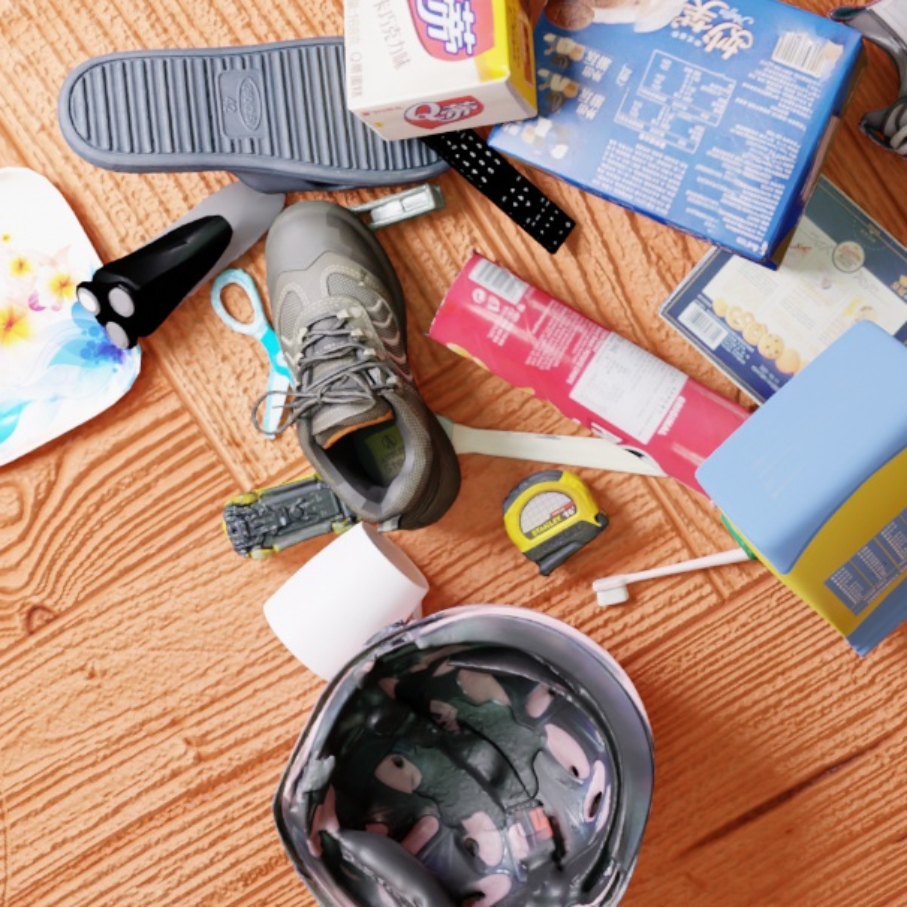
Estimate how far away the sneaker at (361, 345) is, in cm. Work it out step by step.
Edge pixels: (296, 202), (403, 530)
Physical size parallel to the image plane ≈ 22.5 cm
Size in pixels = √((403 − 296)² + (530 − 202)²) = 345 px
Focal length ≈ 1370 px
Distance from the camera = focal length × physical size ÷ size in pixels = 1370 × 22.5 ÷ 345 = 89.3 cm
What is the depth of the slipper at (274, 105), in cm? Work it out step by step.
Edge pixels: (93, 165), (424, 142)
Physical size parallel to the image plane ≈ 22.3 cm
Size in pixels = √((424 − 93)² + (165 − 142)²) = 332 px
Distance from the camera = focal length × physical size ÷ size in pixels = 1370 × 22.3 ÷ 332 = 92.0 cm
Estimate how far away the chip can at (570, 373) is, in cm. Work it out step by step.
Edge pixels: (447, 290), (717, 447)
Physical size parallel to the image plane ≈ 21.4 cm
Size in pixels = √((717 − 447)² + (447 − 290)²) = 312 px
Distance from the camera = focal length × physical size ÷ size in pixels = 1370 × 21.4 ÷ 312 = 94.0 cm
